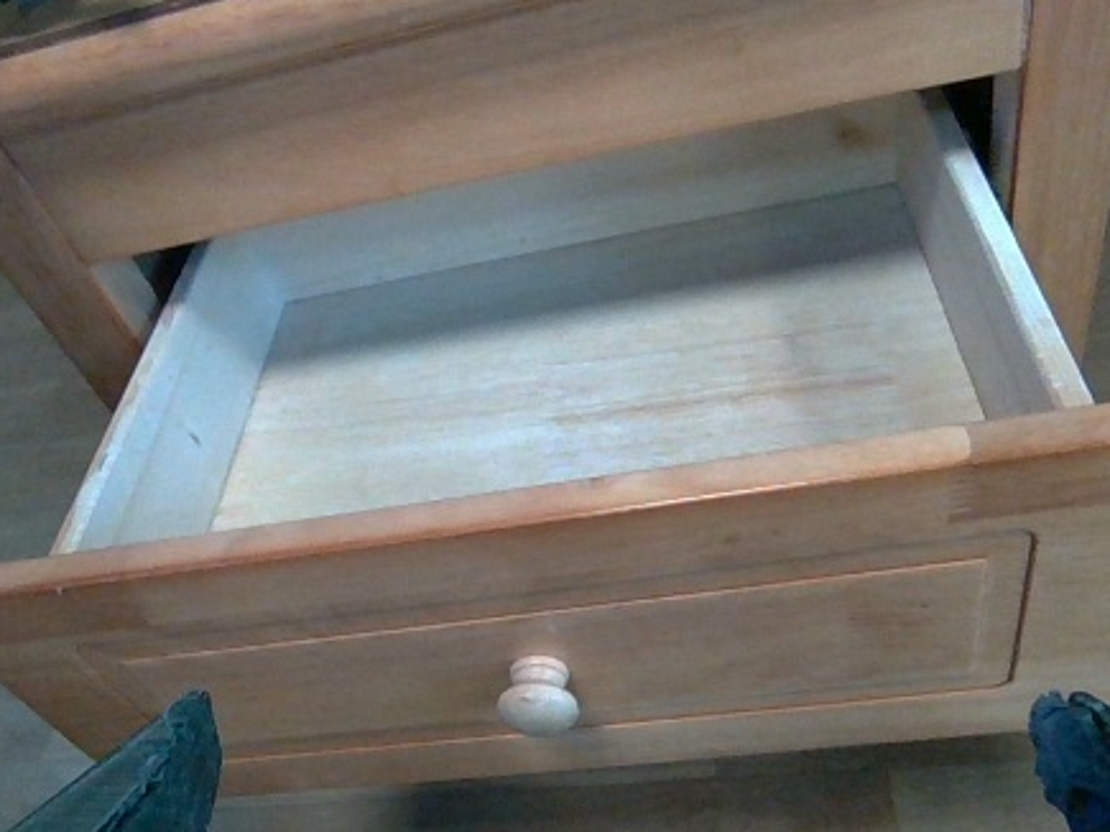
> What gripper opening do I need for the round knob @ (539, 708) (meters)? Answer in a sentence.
Edge to edge, the round knob @ (539, 708) spans 0.022 meters.
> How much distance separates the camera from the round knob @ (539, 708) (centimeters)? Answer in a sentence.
The camera sees the round knob @ (539, 708) at a depth of 30.6 centimeters.
